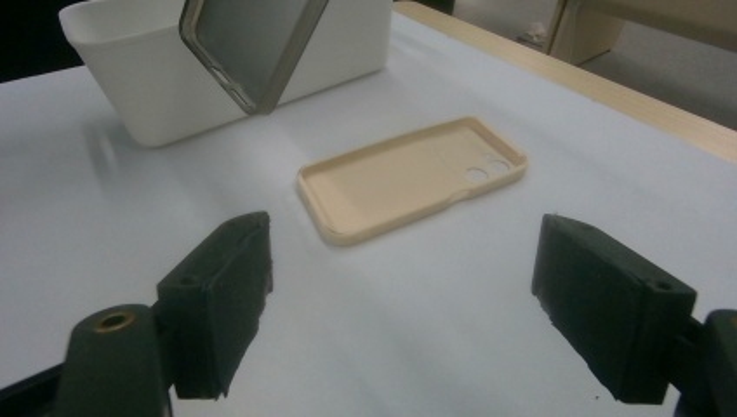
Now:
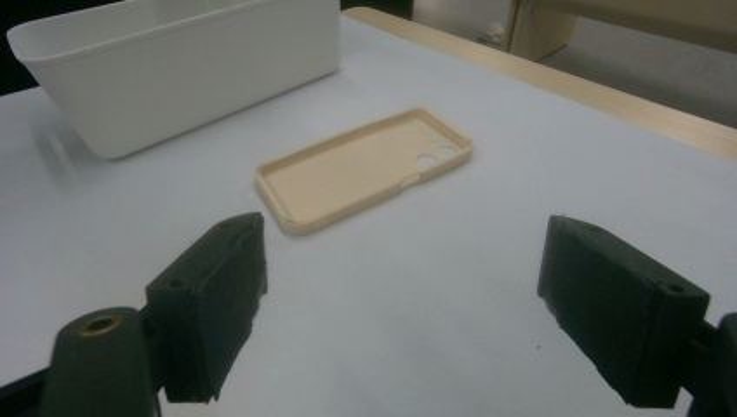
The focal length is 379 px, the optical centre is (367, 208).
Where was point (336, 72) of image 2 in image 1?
[381, 70]
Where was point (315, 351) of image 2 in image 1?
[354, 378]
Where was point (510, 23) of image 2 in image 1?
[553, 24]
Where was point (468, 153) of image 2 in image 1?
[522, 171]
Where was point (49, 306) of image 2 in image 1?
[85, 300]
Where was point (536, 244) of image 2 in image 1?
hidden
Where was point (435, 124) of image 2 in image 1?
[486, 135]
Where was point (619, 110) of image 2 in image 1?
[686, 132]
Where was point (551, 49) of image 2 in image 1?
[595, 53]
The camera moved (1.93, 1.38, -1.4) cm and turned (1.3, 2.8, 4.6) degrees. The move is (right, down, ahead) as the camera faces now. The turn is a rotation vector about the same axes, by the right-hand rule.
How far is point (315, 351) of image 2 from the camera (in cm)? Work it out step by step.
Match in image 1: (354, 378)
Lens distortion: small
Corrected for the turn = (354, 378) rotated by (-1.3, -2.8, -4.6) degrees = (349, 390)
Disparity in y = 390 - 351 = 39 px
Pixels from centre = 390 - 208 = 182 px
Depth = (focal length * move down - pixels from centre * move ahead) / disparity = (379 * 1.38 - 182 * (-1.4)) / 39 = (523.02 - (-254.8)) / 39 = 777.82 / 39 = 19.9 cm
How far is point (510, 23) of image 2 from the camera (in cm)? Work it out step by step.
Match in image 1: (553, 24)
Lens distortion: small
Corrected for the turn = (553, 24) rotated by (-1.3, -2.8, -4.6) degrees = (514, 25)
Disparity in x = 514 - 510 = 4 px, too small to triangulate
Depth by eye: about 169.1 cm
